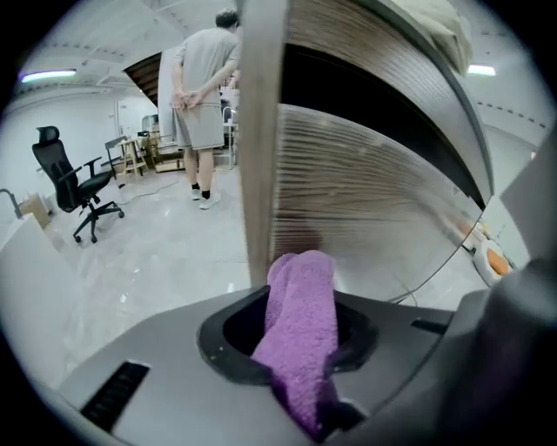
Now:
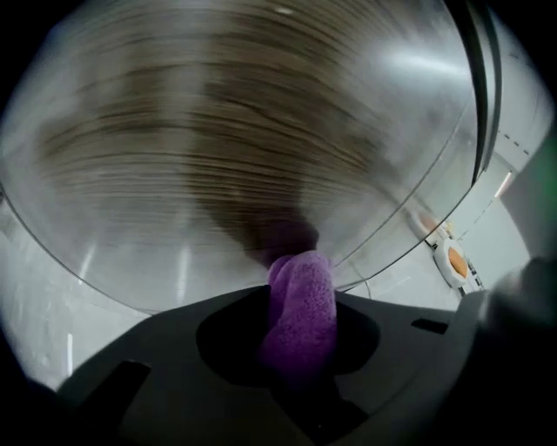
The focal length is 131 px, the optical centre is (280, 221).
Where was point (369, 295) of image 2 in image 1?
[416, 306]
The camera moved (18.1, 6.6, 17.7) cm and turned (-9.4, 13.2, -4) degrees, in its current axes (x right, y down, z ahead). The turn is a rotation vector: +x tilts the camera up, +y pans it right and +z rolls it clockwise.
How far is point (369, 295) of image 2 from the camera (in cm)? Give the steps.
Match in image 1: (416, 306)
Lens distortion: too large to triangulate
Estimated depth ≈ 62.5 cm
